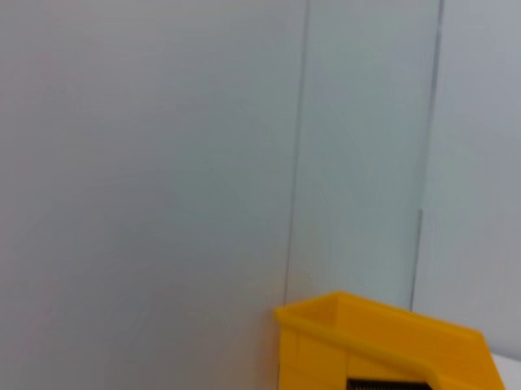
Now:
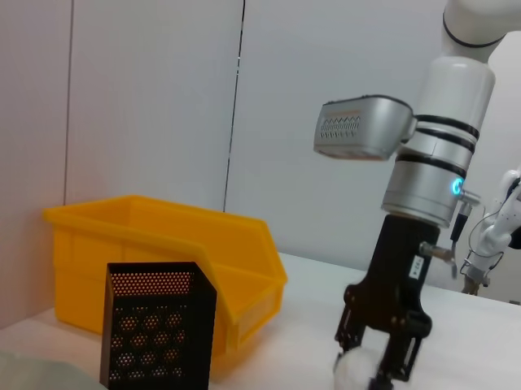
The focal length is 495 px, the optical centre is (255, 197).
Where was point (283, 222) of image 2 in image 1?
[480, 316]
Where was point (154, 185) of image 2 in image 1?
[353, 278]
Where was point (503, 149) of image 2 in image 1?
out of view
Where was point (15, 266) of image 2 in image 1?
[248, 359]
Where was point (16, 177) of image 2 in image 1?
[254, 281]
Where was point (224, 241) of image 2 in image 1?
[436, 349]
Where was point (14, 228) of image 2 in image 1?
[249, 325]
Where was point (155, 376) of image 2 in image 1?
out of view
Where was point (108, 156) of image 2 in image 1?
[319, 255]
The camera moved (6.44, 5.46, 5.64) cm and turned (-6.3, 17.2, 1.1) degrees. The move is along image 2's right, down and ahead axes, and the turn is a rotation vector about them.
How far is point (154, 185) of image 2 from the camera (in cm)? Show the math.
Same point in image 1: (353, 278)
Lens distortion: small
Without the rotation = (353, 278) rotated by (6.3, -17.2, -1.1) degrees = (204, 221)
Parallax in x = 204 - 154 = 50 px
Pixels from centre = 204 - 255 = -51 px
Depth = (focal length × move right - pixels from centre × move ahead) / parallax = (495 × 6.44 - (-51) × 5.64) / 50 = (3187.8 - (-287.64)) / 50 = 3475.44 / 50 = 69.5 cm
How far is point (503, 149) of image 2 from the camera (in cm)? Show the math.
Same point in image 1: out of view, so can't triangulate
Depth ≈ 237.8 cm
